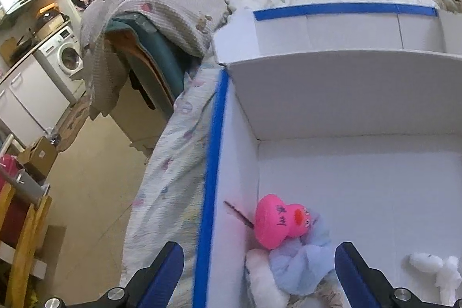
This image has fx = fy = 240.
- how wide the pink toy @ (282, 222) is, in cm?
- About 4.6 centimetres across.
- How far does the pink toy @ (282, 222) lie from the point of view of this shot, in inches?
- Somewhere near 7.3 inches.
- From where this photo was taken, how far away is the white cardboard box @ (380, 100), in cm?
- I'd estimate 20.8 centimetres.
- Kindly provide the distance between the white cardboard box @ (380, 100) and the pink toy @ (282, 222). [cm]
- Around 15.2 centimetres, point to point.
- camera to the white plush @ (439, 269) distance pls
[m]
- That's 0.171 metres.
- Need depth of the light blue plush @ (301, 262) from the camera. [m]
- It's about 0.178 metres away.
